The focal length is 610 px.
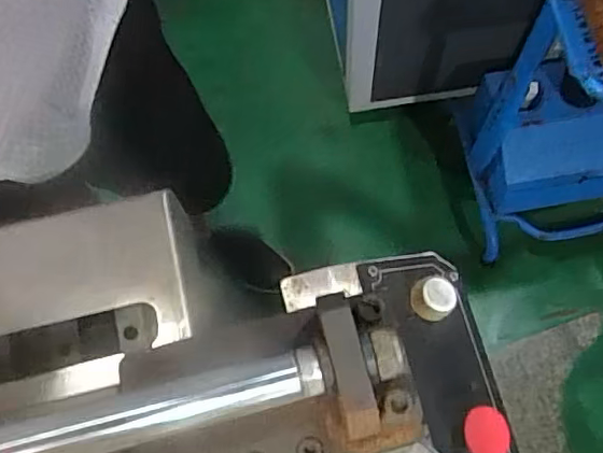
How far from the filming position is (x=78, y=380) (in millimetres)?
367

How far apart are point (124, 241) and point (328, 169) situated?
103.6cm

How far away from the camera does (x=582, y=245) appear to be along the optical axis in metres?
1.21

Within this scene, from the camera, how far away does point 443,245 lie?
1307mm

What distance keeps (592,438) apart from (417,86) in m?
0.81

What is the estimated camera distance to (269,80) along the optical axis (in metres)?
1.46

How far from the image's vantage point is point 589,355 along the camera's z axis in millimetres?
1209

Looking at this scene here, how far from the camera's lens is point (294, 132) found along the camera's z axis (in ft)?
4.71

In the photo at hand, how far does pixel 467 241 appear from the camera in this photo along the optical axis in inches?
50.44

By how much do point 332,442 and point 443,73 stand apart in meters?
1.04

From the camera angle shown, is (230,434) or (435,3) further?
(435,3)

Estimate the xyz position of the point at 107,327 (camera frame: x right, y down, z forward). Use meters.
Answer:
(-0.118, 0.063, 0.381)

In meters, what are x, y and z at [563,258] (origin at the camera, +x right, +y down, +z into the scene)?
(0.545, 0.067, 1.216)

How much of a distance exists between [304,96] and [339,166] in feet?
0.62

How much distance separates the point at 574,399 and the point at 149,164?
1002 mm

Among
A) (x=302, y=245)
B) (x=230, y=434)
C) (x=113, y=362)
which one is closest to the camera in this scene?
(x=230, y=434)

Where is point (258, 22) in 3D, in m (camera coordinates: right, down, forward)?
(-0.096, -0.482, 1.482)

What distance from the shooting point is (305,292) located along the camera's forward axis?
46.2cm

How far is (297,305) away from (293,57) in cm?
110.1

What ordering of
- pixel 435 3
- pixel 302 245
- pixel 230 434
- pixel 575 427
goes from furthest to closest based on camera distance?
pixel 302 245
pixel 575 427
pixel 435 3
pixel 230 434

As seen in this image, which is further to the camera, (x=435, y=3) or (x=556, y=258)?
(x=556, y=258)

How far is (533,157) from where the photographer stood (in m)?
1.12

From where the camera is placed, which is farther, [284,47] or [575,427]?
[284,47]
